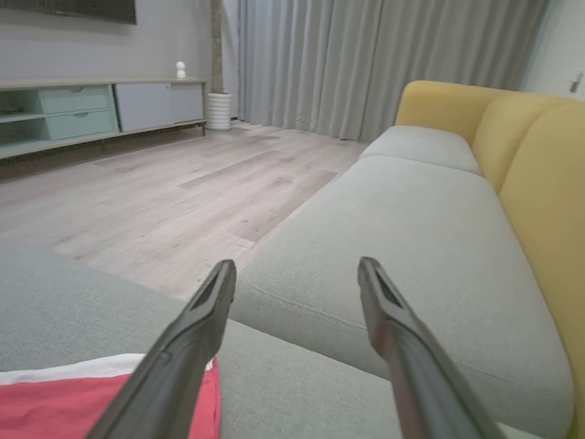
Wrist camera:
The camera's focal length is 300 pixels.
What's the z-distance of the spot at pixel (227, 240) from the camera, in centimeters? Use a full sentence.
The z-distance from the camera to the spot at pixel (227, 240) is 129.1 centimeters.
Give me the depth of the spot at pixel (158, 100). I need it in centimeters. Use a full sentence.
The z-distance from the camera to the spot at pixel (158, 100) is 241.1 centimeters.
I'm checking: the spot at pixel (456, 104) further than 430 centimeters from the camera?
No
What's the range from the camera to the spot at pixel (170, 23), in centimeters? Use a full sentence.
The spot at pixel (170, 23) lies at roughly 270.5 centimeters from the camera.
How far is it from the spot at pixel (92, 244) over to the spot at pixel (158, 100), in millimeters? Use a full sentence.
The distance from the spot at pixel (92, 244) to the spot at pixel (158, 100) is 1615 millimeters.
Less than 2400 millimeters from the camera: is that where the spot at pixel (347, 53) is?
No
